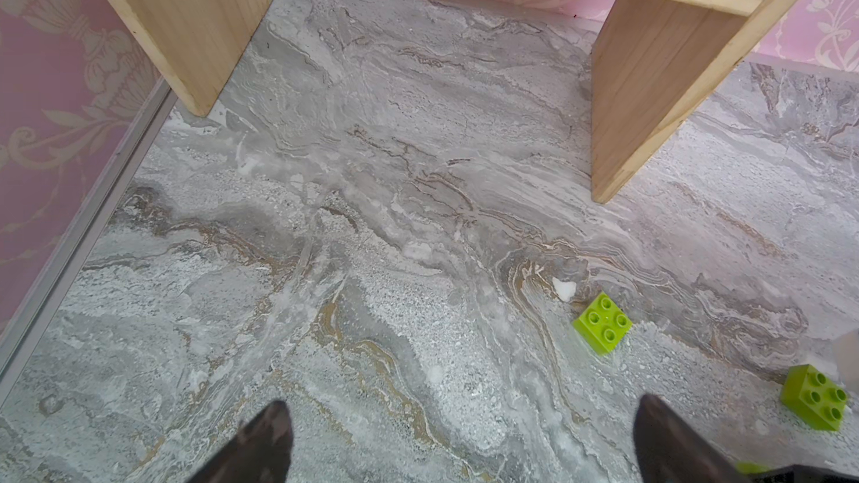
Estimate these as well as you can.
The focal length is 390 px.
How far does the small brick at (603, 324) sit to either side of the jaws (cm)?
10.8 right
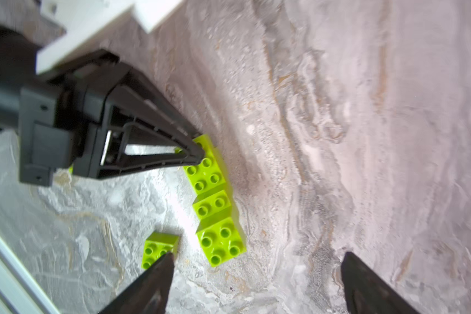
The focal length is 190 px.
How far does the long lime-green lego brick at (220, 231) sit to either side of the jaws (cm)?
2.8 left
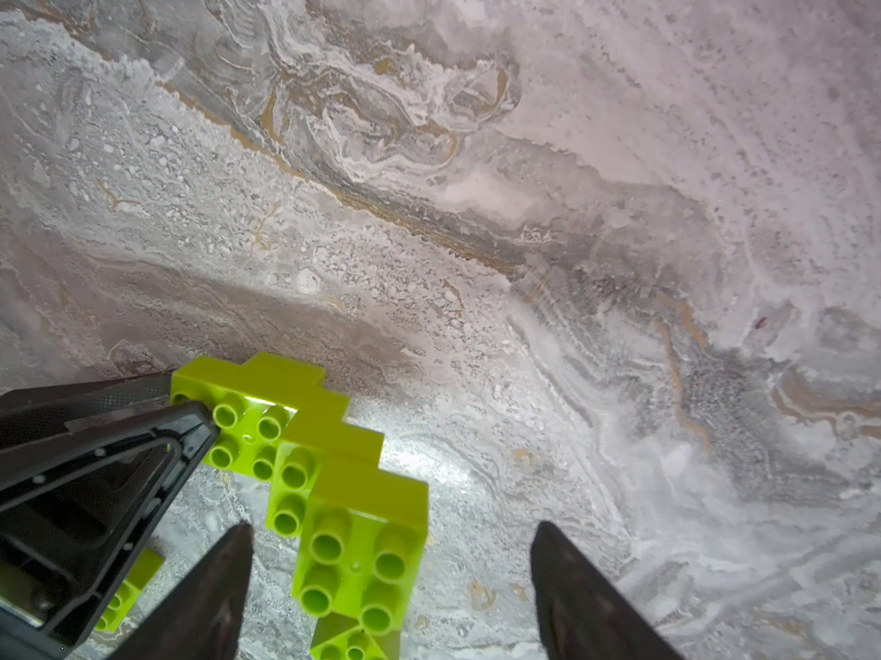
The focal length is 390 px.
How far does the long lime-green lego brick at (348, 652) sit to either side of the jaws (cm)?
1.8 left
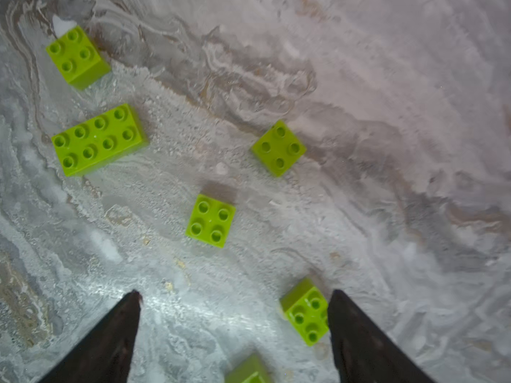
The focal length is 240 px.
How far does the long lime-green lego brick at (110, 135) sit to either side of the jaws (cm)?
9.5 left
